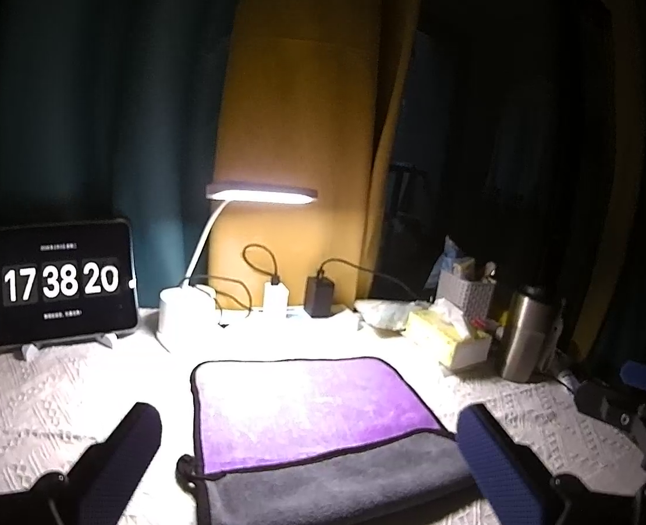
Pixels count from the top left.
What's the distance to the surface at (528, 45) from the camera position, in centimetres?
88.3
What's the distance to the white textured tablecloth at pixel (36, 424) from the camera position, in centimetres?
27.0
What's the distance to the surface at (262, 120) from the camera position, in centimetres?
54.0
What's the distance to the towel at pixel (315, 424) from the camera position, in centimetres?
38.6
